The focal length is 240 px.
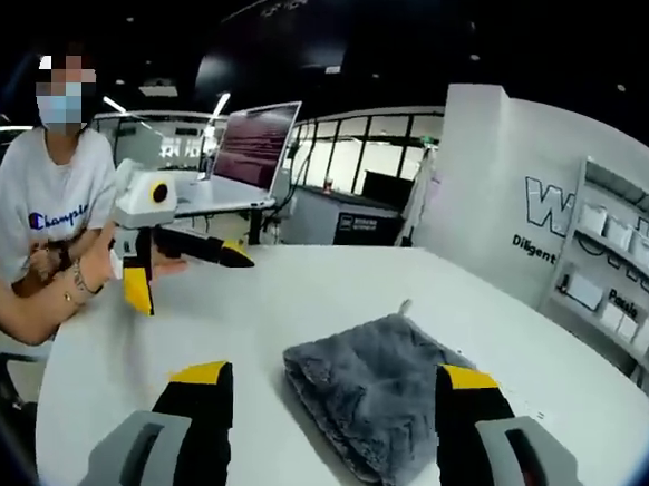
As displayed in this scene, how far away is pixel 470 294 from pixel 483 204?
196.5 cm

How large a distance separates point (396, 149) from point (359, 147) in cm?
91.9

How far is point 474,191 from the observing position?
208.4cm

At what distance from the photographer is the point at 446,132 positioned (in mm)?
2234

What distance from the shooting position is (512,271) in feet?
6.02

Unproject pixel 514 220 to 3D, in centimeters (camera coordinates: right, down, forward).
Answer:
(191.9, -27.6, 181.7)

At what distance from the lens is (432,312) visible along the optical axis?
1.483 ft

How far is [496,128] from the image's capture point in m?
1.78

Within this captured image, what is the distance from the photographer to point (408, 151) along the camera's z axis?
3458mm

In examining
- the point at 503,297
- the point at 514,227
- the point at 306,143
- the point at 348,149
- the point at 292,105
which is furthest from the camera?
the point at 306,143

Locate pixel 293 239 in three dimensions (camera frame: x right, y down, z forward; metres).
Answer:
(-0.366, -0.048, 2.816)

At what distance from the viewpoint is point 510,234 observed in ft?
6.11

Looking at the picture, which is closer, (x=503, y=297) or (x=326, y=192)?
(x=503, y=297)

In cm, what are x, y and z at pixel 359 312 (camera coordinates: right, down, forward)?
(6.2, 12.3, 40.0)

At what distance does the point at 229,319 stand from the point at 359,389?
21.8 cm

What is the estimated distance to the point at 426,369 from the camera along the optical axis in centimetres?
20.1

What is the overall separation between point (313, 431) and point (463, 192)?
2601mm

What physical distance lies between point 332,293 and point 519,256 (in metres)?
2.35

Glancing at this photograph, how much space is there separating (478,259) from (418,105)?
2630 millimetres

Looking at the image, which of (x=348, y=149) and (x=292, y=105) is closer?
(x=292, y=105)

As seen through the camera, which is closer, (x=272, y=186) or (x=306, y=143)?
(x=272, y=186)

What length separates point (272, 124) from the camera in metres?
0.51

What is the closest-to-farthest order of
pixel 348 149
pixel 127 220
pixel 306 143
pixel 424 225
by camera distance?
pixel 127 220 < pixel 424 225 < pixel 348 149 < pixel 306 143
